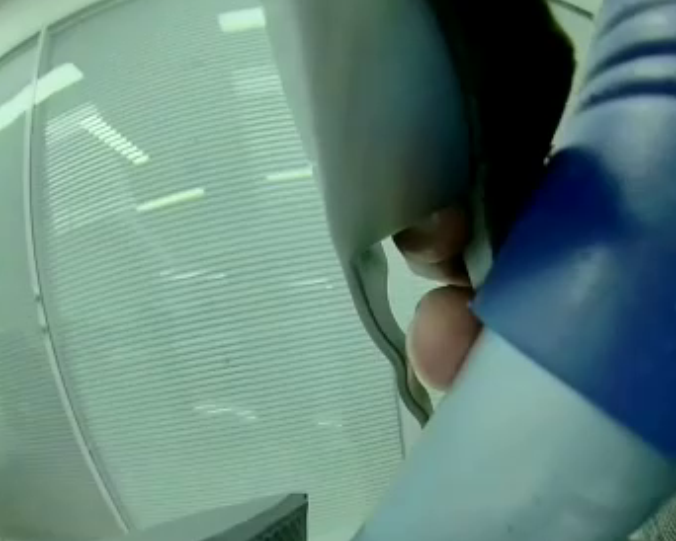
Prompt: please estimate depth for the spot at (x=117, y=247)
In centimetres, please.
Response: 90.9 centimetres

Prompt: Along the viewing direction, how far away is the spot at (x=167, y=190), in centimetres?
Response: 93.5 centimetres

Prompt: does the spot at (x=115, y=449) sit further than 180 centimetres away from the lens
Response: No

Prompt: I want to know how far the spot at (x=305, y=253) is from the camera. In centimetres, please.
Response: 96.2 centimetres

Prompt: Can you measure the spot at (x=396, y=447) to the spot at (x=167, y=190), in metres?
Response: 1.209 metres

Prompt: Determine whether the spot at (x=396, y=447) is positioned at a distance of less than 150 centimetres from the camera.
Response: Yes

